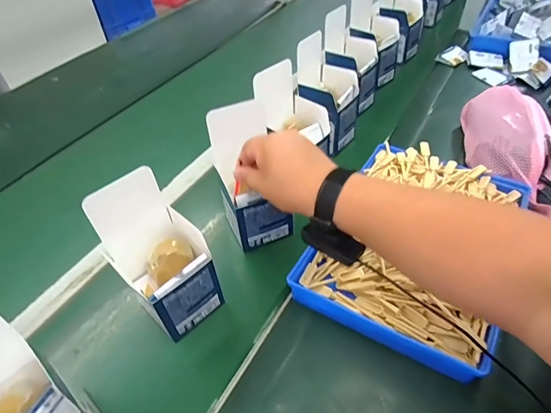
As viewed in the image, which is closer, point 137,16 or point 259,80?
point 259,80

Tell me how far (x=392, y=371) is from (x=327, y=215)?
0.643 ft

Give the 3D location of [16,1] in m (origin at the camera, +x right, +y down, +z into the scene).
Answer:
(-1.203, -0.950, 1.822)

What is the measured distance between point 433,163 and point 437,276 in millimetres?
308

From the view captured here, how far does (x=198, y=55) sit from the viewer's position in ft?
3.39

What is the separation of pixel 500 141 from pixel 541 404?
1.253 ft

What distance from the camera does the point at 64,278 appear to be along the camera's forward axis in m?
0.53

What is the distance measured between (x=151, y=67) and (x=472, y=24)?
809 millimetres

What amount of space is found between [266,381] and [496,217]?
28.2 centimetres

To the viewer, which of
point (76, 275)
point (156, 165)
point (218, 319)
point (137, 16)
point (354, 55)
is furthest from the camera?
point (137, 16)

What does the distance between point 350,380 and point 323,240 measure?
158mm

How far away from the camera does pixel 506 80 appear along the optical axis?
0.83 meters

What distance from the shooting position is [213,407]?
39.6 centimetres

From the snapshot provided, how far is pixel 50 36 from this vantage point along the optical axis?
199.6 centimetres

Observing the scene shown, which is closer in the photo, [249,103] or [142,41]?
[249,103]

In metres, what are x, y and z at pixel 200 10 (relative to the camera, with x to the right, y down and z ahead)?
(-0.229, -0.601, 1.197)

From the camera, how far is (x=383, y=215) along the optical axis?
351mm

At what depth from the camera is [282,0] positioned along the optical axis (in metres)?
1.24

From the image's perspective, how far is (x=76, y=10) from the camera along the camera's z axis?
6.709 feet

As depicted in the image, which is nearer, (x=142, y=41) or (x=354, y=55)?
(x=354, y=55)

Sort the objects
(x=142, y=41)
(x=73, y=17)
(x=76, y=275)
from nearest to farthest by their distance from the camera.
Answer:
(x=76, y=275), (x=142, y=41), (x=73, y=17)

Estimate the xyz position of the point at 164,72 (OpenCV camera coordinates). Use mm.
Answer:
(-269, -325, 935)

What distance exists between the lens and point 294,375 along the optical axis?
403mm
